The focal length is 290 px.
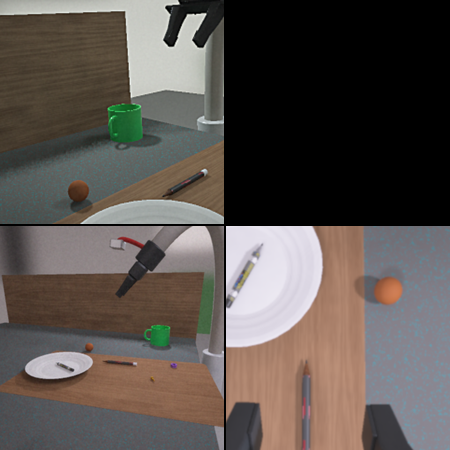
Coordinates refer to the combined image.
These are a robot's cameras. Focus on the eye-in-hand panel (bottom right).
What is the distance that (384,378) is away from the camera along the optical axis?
0.407 meters

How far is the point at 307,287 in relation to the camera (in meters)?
0.401

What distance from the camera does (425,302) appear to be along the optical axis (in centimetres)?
43.8

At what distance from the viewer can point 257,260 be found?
0.410 meters

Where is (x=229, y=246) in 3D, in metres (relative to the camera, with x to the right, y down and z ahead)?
(-0.155, -0.128, 0.415)

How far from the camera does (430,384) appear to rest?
16.26 inches

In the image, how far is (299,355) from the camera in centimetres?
39.8

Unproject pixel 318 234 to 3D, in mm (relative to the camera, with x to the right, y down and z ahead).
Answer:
(-29, -149, 440)

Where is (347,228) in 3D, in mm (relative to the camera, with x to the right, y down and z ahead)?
(12, -159, 448)

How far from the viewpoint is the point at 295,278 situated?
412mm

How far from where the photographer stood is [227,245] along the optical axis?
415 millimetres

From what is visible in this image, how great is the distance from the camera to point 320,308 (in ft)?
1.365
